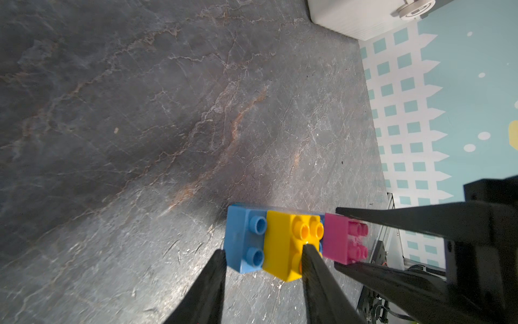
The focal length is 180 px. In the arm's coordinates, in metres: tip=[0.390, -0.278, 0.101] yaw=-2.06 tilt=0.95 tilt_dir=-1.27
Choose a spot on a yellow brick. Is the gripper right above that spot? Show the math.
Yellow brick: at (292, 231)
Spot straight below the gripper: (257, 258)
Offset right in the image ≈ 0.014 m
Offset up in the image ≈ 0.013 m
Image right, in the arm's axes = (cos(yaw), sin(yaw)) = (cos(-2.06), sin(-2.06)) = (-0.470, -0.883)
Image up, in the arm's axes = (-sin(yaw), cos(yaw)) = (0.883, -0.470)
Move = offset right · image right + offset up · image up = 0.014 · (-0.470, -0.883) + 0.013 · (0.883, -0.470) = (0.005, -0.018) m
Target = tip + move = (0.390, -0.278) + (0.005, -0.018) = (0.395, -0.296) m
Length of the move = √(0.005² + (-0.018)²) = 0.019 m
Lined up (within 0.02 m)? 0.019 < 0.02, so yes
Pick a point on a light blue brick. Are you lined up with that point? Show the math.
Light blue brick: at (243, 245)
Spot straight below the gripper: (257, 258)
Offset right in the image ≈ -0.005 m
Offset up in the image ≈ 0.005 m
Image right, in the arm's axes = (cos(yaw), sin(yaw)) = (cos(-2.06), sin(-2.06)) = (-0.470, -0.883)
Image up, in the arm's axes = (-sin(yaw), cos(yaw)) = (0.883, -0.470)
Move = offset right · image right + offset up · image up = -0.005 · (-0.470, -0.883) + 0.005 · (0.883, -0.470) = (0.007, 0.002) m
Target = tip + move = (0.390, -0.278) + (0.007, 0.002) = (0.397, -0.276) m
Length of the move = √(0.007² + 0.002²) = 0.007 m
Lined up (within 0.02 m)? 0.007 < 0.02, so yes
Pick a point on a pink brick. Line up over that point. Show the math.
Pink brick: at (344, 231)
Spot straight below the gripper: (257, 258)
Offset right in the image ≈ 0.074 m
Offset up in the image ≈ 0.003 m
Image right, in the arm's axes = (cos(yaw), sin(yaw)) = (cos(-2.06), sin(-2.06)) = (-0.470, -0.883)
Image up, in the arm's axes = (-sin(yaw), cos(yaw)) = (0.883, -0.470)
Move = offset right · image right + offset up · image up = 0.074 · (-0.470, -0.883) + 0.003 · (0.883, -0.470) = (-0.032, -0.067) m
Target = tip + move = (0.390, -0.278) + (-0.032, -0.067) = (0.358, -0.345) m
Length of the move = √((-0.032)² + (-0.067)²) = 0.074 m
Lined up to begin with (within 0.02 m)? 0.074 ≥ 0.02, so no
